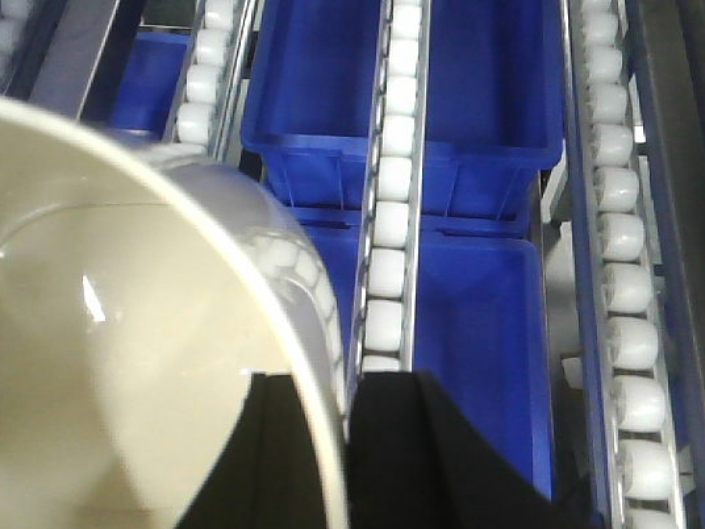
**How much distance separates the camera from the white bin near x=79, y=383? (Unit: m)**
about 0.176 m

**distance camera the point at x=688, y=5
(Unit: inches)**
about 19.5 in

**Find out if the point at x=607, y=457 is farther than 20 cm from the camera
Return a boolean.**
true

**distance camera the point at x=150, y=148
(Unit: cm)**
about 9.8 cm

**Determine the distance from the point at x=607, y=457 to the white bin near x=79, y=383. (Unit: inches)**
about 12.0 in

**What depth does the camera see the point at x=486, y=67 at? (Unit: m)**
about 0.916 m

